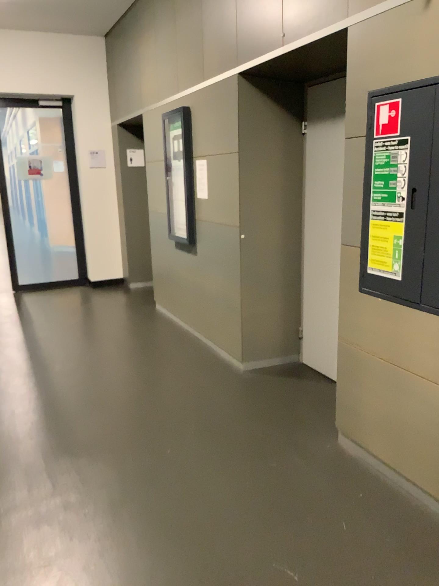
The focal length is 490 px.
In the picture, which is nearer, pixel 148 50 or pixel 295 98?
pixel 295 98

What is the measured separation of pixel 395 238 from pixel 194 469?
58.2 inches

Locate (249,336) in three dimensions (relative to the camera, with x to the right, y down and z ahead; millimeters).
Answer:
(226, 367, 3598)

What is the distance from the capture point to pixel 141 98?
496cm

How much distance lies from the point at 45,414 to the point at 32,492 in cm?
81

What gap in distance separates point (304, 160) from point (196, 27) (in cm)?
135

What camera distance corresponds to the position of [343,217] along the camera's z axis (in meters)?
2.44

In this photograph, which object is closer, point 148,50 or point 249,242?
point 249,242

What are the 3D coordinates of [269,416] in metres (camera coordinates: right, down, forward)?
(0.31, 0.79, 2.99)

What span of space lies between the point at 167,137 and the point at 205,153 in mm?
1015

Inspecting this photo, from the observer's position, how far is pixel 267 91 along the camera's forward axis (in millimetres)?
3291

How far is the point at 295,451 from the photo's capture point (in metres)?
2.61

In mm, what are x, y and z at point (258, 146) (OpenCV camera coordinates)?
(272, -954, 3338)

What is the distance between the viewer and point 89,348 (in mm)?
4281

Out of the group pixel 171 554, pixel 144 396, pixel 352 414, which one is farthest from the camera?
pixel 144 396

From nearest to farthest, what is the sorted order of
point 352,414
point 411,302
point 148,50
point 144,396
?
point 411,302 → point 352,414 → point 144,396 → point 148,50

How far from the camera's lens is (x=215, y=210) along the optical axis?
3732 millimetres

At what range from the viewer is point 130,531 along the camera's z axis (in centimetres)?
204

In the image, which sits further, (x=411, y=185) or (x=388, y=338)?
(x=388, y=338)

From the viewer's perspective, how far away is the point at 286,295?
145 inches

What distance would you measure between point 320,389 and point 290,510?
1.29 m

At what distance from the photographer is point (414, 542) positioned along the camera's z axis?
6.39 ft

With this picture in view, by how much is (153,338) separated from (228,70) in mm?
2377
